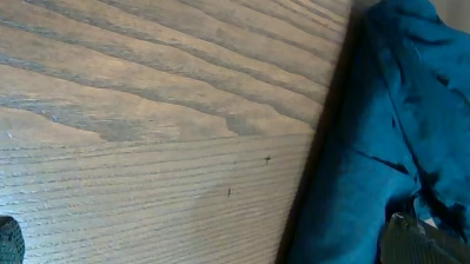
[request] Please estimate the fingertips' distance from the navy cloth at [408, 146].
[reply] The separation between the fingertips and the navy cloth at [408, 146] measures 25.5 centimeters.
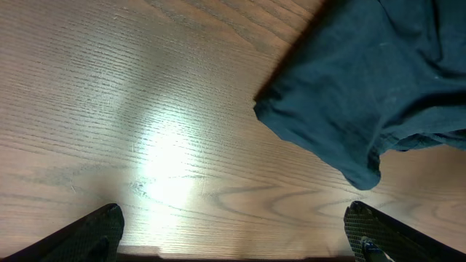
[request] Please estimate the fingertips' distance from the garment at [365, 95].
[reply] The separation between the fingertips and the garment measures 26.0 centimeters.
